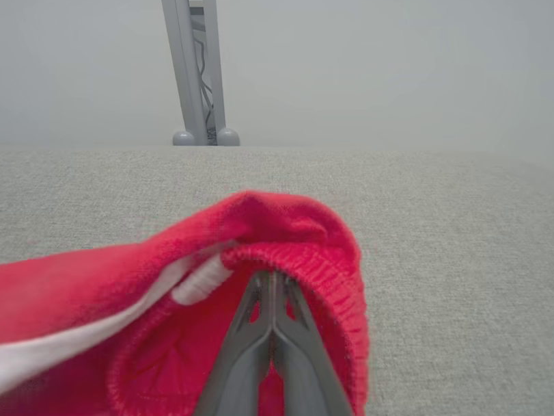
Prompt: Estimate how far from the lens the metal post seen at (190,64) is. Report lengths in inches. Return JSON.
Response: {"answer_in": 22}

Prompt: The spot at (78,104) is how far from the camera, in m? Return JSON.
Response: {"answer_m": 0.57}

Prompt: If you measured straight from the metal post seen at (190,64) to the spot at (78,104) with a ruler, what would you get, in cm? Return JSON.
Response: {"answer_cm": 20}

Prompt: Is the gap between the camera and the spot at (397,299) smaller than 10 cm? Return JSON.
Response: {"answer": false}

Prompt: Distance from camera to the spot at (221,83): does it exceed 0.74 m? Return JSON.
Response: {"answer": false}

